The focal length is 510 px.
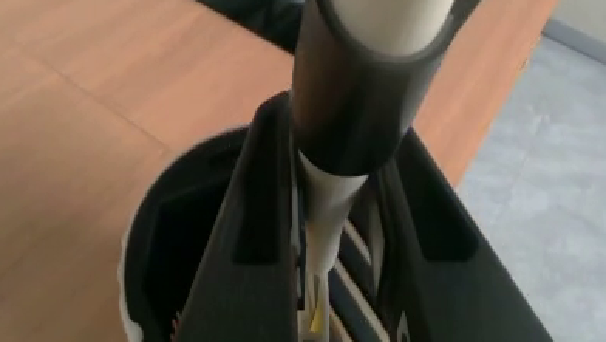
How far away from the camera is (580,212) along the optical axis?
1.517 metres

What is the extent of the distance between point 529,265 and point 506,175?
11.27 inches

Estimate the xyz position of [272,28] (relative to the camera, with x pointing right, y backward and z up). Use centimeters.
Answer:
(-3.6, -59.5, 17.3)

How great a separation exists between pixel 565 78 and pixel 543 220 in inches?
26.09

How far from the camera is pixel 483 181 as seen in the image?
4.947 feet

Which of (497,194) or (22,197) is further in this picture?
(497,194)

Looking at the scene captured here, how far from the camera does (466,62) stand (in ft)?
2.039

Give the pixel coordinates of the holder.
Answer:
(146, 260)

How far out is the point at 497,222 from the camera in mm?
1444

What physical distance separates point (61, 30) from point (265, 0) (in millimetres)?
244

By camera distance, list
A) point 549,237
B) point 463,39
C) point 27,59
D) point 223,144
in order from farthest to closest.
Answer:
point 549,237 → point 463,39 → point 27,59 → point 223,144

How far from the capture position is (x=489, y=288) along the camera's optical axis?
0.073 metres

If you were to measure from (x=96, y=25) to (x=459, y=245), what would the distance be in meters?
0.564

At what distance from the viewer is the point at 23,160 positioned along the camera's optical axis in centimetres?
43.2

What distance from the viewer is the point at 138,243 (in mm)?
201

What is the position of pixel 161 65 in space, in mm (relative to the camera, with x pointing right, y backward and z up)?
(-152, -531, 114)

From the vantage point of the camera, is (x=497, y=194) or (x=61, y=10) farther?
(x=497, y=194)

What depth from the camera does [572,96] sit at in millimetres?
1793
